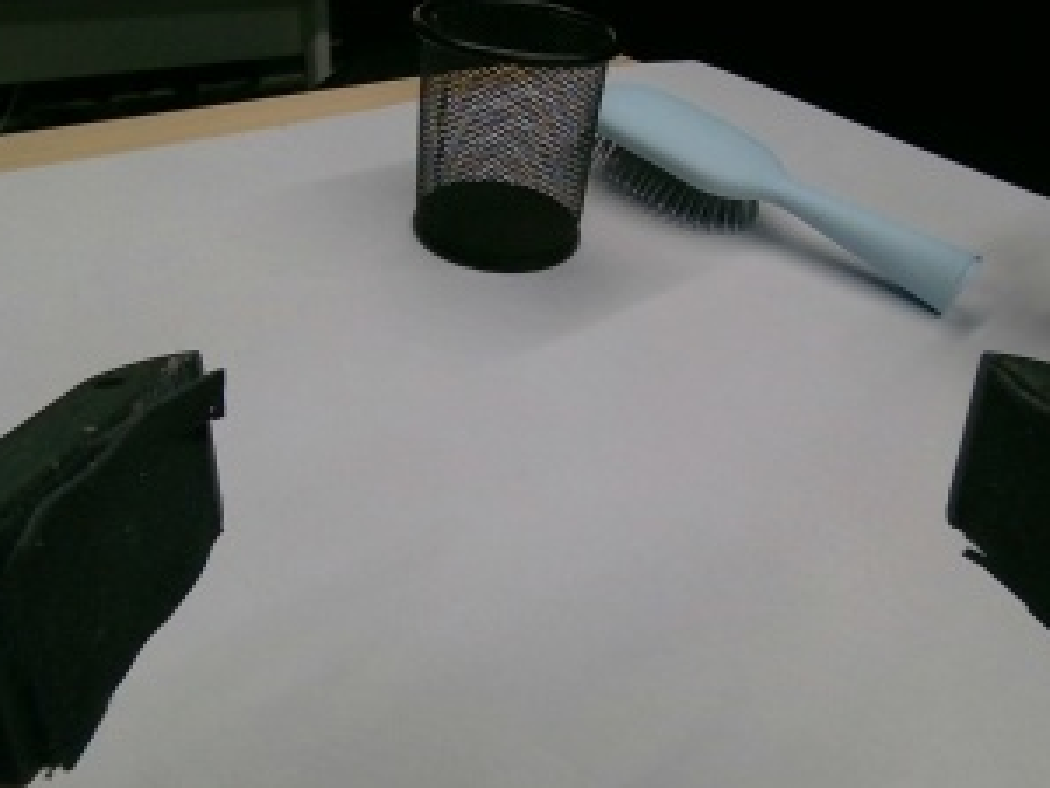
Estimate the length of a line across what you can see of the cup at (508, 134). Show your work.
Physical size ≈ 7.4 cm
Edges: (421, 134), (593, 134)
Size in the image = 593 − 421 = 172 px
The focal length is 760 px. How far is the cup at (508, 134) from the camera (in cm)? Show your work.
Distance from the camera = focal length × physical size / size in the image = 760 × 7.4 / 172 = 32.7 cm
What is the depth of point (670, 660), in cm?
20.7
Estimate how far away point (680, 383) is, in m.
0.30
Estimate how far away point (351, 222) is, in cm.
37.1
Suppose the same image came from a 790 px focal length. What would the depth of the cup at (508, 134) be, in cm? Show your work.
Distance from the camera = focal length × physical size / size in the image = 790 × 7.4 / 172 = 34.0 cm
